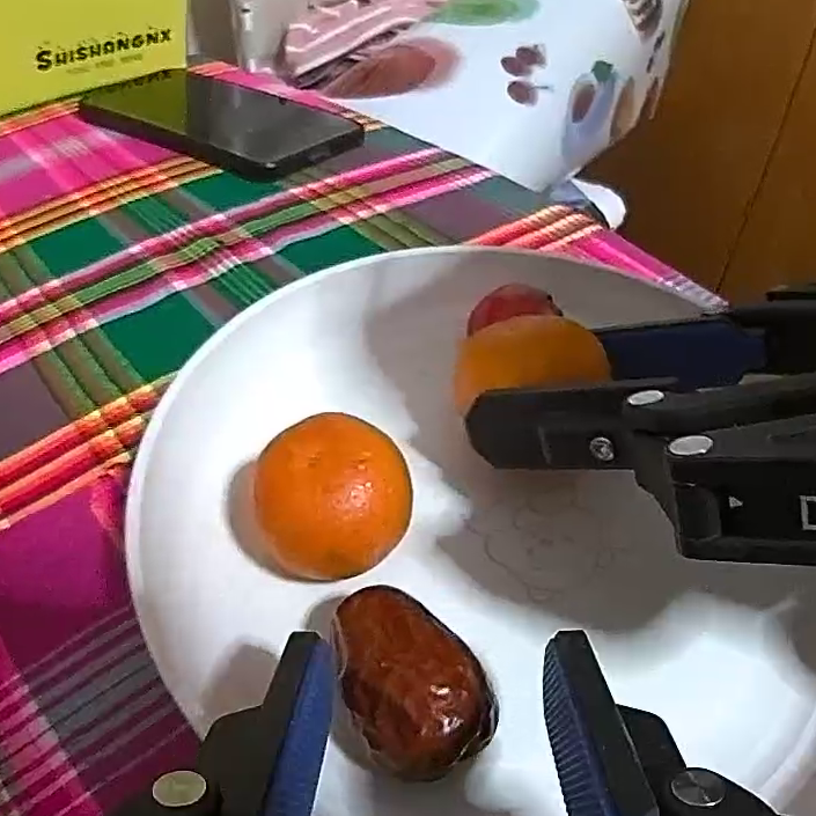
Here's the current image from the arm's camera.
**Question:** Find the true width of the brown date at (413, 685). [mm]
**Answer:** 25

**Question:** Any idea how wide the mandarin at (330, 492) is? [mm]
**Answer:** 33

